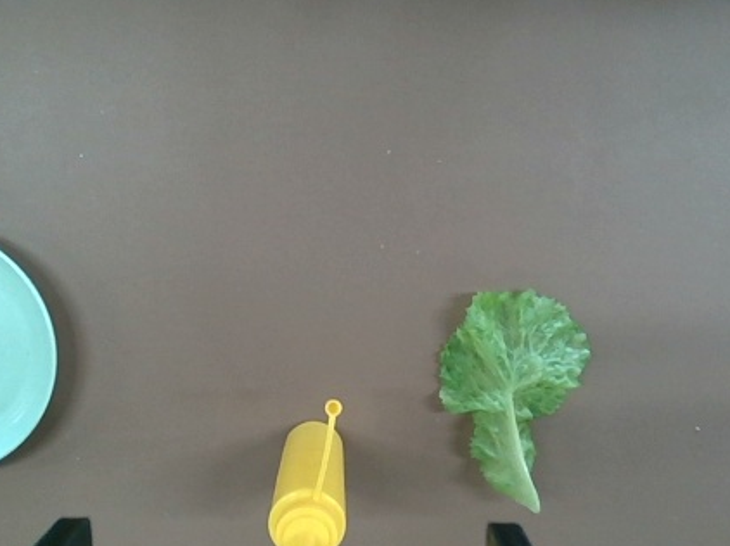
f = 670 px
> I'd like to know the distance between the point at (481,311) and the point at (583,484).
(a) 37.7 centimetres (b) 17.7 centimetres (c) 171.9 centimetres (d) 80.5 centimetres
(b) 17.7 centimetres
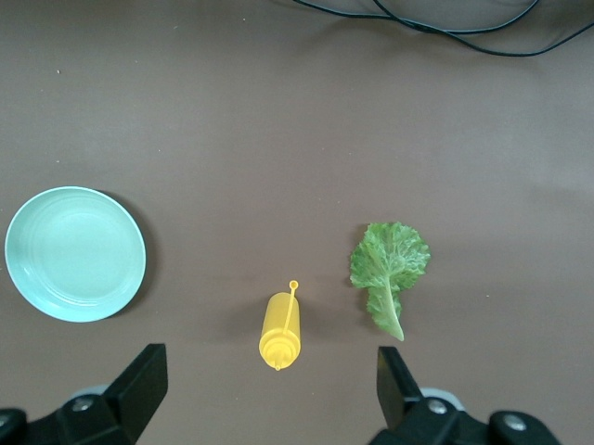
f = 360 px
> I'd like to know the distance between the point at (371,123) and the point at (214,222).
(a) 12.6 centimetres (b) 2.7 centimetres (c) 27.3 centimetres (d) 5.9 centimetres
(c) 27.3 centimetres
